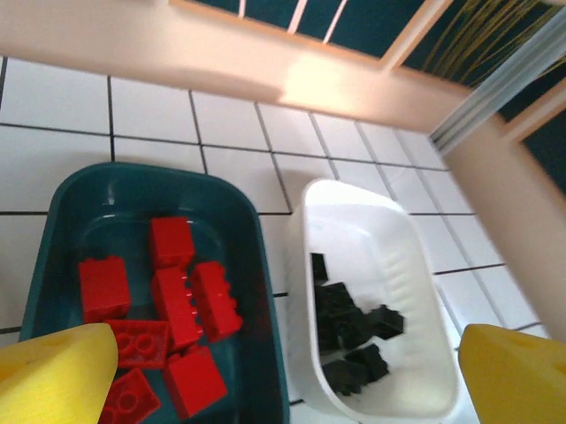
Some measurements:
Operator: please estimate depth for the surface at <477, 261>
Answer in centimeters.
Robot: 55.8 centimeters
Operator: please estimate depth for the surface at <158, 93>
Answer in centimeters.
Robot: 44.5 centimeters
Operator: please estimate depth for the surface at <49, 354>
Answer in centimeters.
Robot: 7.3 centimeters
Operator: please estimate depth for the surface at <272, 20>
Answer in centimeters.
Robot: 43.4 centimeters
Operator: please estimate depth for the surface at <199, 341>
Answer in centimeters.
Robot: 29.9 centimeters
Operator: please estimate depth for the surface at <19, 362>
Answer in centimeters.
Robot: 7.0 centimeters
